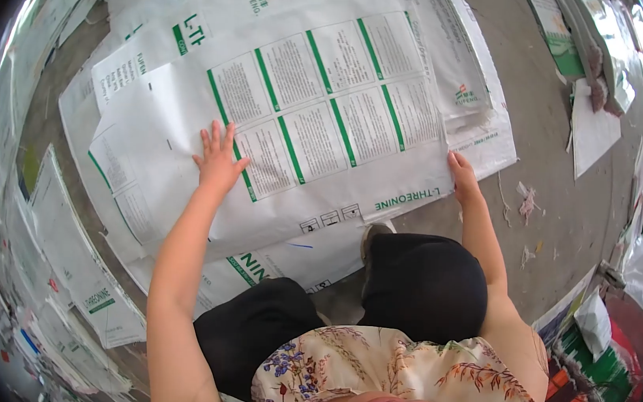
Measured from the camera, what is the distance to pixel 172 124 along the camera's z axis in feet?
1.616

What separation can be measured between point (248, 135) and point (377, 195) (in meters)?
0.344

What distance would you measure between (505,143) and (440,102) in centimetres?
28.1

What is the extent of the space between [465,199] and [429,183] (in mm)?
110

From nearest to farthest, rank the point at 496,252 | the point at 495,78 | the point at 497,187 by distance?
the point at 496,252
the point at 495,78
the point at 497,187

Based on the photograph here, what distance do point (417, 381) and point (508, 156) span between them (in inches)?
27.83

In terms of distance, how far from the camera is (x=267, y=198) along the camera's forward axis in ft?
1.834

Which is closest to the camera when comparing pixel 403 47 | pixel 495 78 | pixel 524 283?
pixel 403 47

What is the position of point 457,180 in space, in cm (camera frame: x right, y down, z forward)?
(31.5, -4.9, 50.1)

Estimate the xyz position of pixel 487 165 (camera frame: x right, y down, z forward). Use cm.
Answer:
(49.1, -10.6, 59.3)

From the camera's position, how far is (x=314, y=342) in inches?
10.36

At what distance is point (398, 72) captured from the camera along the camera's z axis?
0.480 m

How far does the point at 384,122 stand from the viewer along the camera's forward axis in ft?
1.693

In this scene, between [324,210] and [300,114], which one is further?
[324,210]

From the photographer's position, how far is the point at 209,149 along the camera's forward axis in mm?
494

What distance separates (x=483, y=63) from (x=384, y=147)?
1.361 feet

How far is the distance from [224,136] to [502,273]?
64.7cm

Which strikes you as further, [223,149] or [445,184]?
[445,184]

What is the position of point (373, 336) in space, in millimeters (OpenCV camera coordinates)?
(59, 157, 247)

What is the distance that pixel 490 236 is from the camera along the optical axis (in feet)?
1.293

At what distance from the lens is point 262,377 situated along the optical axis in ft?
0.758

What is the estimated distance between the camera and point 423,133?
0.524 metres

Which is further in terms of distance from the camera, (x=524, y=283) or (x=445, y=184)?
(x=524, y=283)
